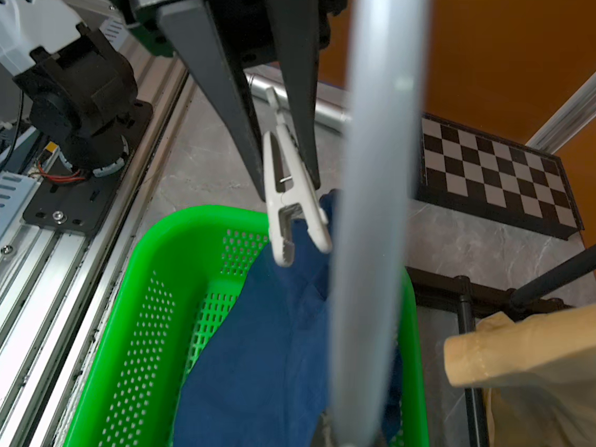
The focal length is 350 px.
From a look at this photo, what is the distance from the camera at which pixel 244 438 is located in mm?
260

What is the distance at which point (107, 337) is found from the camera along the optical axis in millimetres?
286

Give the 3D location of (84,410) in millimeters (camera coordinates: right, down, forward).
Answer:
(-141, 118, 261)

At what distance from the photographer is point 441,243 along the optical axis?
514 mm

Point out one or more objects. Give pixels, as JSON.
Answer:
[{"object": "pale hanger", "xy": [371, 190]}]

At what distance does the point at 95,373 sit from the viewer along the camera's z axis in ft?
0.895

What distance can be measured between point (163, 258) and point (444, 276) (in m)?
0.331

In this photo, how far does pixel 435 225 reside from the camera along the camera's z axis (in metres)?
0.528

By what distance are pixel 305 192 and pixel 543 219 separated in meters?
0.559

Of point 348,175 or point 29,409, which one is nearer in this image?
point 348,175

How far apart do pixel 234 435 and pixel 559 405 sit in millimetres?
210

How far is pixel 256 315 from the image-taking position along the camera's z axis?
0.333 meters

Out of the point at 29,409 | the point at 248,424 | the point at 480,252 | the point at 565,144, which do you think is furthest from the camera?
the point at 565,144

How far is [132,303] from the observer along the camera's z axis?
0.304 m

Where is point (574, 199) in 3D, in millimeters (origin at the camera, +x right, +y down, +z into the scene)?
(497, -40, 571)

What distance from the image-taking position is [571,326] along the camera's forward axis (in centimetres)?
11.2

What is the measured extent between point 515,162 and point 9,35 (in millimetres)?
678

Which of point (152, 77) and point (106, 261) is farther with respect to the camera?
point (152, 77)
